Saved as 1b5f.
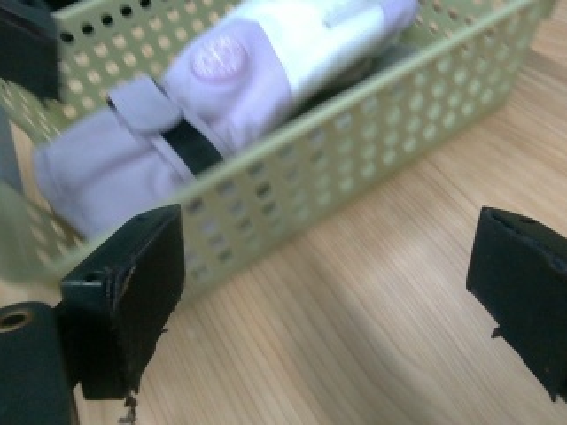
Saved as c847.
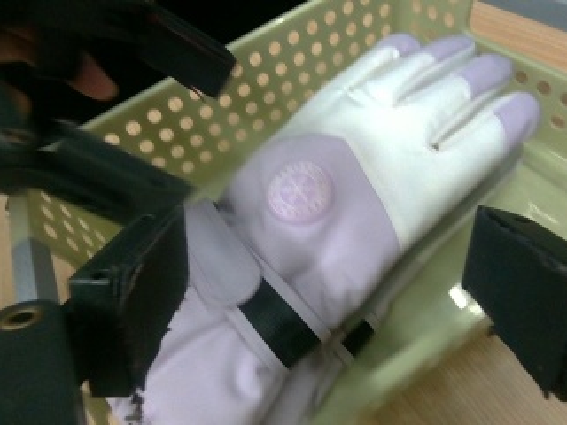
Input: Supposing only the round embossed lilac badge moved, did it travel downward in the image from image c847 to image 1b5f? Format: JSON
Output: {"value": "no"}
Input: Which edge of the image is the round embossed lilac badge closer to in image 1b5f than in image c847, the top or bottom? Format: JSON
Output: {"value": "top"}
